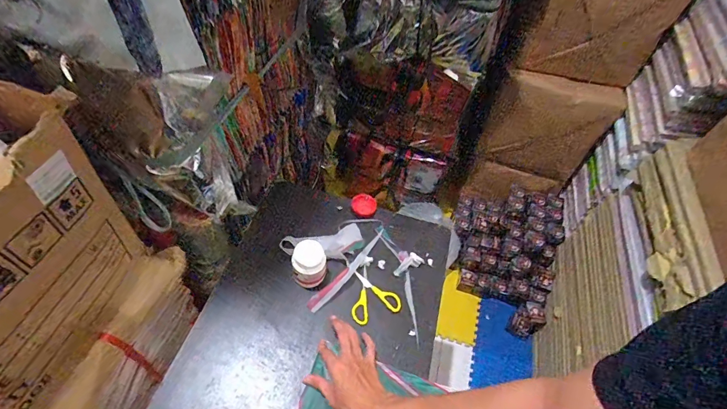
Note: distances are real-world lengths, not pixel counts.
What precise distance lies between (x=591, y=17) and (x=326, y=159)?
3.232ft

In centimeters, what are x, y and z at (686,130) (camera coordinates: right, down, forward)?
(84.6, -19.3, 100.1)

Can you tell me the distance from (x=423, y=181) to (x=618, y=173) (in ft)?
2.071

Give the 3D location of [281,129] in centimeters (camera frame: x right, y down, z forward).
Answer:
(-21.8, -19.8, 101.2)

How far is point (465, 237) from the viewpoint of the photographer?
1481 millimetres

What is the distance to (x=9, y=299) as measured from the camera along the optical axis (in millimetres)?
473

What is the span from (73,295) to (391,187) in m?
1.112

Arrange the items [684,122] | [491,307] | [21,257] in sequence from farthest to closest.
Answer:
[491,307], [684,122], [21,257]

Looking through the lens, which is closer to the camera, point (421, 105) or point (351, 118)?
point (421, 105)

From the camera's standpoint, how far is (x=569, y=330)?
126.9 centimetres

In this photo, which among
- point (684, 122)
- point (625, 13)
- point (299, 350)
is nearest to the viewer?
point (299, 350)

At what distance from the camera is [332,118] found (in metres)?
1.389

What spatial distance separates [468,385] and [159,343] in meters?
0.982

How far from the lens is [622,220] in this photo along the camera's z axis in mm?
1070

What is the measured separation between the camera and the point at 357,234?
0.729 metres

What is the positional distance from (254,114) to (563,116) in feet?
3.563

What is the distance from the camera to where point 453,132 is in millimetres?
1341

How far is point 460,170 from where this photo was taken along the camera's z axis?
4.988 feet

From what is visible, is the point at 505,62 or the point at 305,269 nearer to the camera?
the point at 305,269

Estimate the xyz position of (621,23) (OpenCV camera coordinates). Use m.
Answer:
(0.815, -0.573, 1.209)

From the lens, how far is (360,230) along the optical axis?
74.1 centimetres

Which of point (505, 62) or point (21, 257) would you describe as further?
point (505, 62)

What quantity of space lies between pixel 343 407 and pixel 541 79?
114.0 centimetres
